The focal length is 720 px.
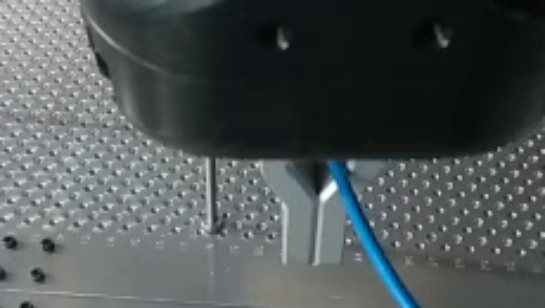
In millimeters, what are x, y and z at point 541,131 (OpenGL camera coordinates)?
(254, 21, -690)

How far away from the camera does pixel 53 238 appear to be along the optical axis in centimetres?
57.2

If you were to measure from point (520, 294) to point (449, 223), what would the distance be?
0.082 metres

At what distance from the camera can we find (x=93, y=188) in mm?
614

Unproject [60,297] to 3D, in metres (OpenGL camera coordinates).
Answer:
(-0.159, -0.107, -0.531)

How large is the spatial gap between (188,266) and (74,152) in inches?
6.54

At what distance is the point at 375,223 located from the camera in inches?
23.50

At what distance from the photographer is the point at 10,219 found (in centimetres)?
58.5

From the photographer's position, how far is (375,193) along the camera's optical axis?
0.623 meters

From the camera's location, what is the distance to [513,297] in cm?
54.8

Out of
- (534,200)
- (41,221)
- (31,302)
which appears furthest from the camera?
(534,200)

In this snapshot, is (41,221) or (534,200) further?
(534,200)

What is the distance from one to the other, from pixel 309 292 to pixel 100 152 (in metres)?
0.234

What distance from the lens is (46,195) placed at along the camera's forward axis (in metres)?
0.606

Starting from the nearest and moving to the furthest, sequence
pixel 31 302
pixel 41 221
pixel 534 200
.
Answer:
pixel 31 302
pixel 41 221
pixel 534 200

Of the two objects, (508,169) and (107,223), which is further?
(508,169)

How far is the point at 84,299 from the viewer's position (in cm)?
53.1

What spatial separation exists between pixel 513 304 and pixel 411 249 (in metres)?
0.086

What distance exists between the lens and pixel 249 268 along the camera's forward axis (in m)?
0.558

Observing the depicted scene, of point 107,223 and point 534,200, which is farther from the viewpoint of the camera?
point 534,200

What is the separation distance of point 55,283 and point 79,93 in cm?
22.6

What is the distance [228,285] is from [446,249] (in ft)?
0.585

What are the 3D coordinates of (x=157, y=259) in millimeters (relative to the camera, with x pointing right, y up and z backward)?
(-91, -83, -562)
